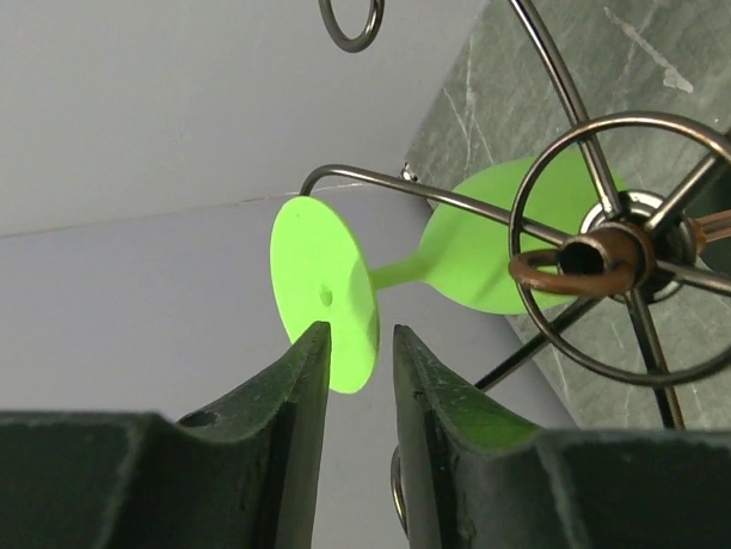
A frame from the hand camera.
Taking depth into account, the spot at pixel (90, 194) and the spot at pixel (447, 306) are 15.8 inches apart.
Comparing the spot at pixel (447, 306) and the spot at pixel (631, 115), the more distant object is the spot at pixel (447, 306).
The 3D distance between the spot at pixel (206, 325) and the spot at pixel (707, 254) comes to 16.9 inches.
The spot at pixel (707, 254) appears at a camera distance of 13.5 inches.
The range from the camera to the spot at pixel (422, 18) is 18.3 inches.
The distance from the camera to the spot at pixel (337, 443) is 16.9 inches.
